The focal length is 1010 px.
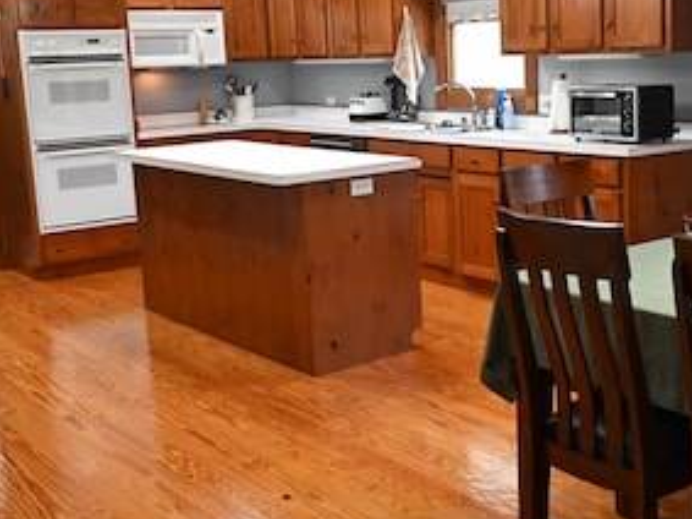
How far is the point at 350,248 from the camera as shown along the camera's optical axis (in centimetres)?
450

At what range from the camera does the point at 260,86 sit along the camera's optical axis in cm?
829

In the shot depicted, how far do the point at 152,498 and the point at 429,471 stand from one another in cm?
89

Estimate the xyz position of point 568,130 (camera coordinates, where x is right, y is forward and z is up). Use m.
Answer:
(1.26, 5.58, 0.73)

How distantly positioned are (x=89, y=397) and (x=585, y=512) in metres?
2.30

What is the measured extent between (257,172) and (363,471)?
1.49 meters

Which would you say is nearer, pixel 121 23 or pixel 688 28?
pixel 688 28

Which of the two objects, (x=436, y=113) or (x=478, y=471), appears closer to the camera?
(x=478, y=471)

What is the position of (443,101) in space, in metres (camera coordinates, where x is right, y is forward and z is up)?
(0.67, 6.84, 1.08)

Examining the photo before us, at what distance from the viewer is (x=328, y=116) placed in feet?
25.6

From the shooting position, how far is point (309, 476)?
11.4ft

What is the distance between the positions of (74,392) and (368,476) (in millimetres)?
1650

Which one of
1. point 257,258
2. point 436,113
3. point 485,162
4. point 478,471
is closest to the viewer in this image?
point 478,471

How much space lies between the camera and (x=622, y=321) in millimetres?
2173

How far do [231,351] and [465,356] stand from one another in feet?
3.74

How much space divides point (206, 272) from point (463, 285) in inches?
61.1

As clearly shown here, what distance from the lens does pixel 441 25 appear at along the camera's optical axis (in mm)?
6764

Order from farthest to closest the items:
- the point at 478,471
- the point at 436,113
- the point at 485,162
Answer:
the point at 436,113 → the point at 485,162 → the point at 478,471

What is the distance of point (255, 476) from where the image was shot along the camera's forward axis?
353cm

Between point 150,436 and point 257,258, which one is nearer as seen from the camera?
point 150,436

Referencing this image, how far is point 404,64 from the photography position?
6.71 meters

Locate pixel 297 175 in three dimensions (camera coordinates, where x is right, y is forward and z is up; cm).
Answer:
(-19, 427, 35)

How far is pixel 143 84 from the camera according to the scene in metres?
7.68
